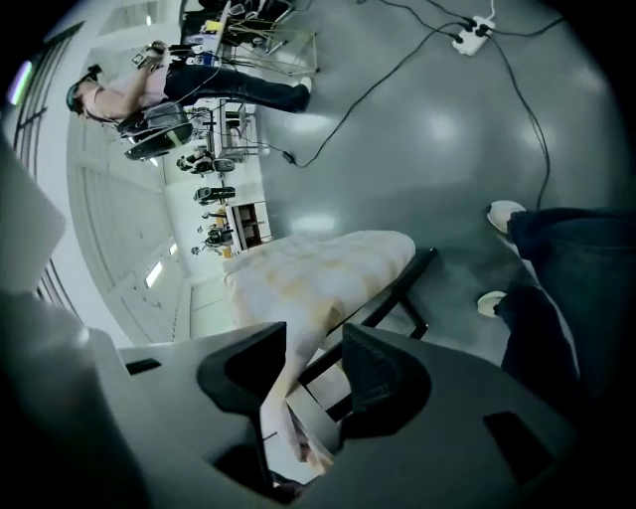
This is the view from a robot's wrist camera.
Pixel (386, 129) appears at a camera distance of 58.5 centimetres.
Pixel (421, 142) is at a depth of 49.3 centimetres.
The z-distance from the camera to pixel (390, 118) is 54.5 centimetres.
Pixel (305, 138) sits 101.8 centimetres from the camera.
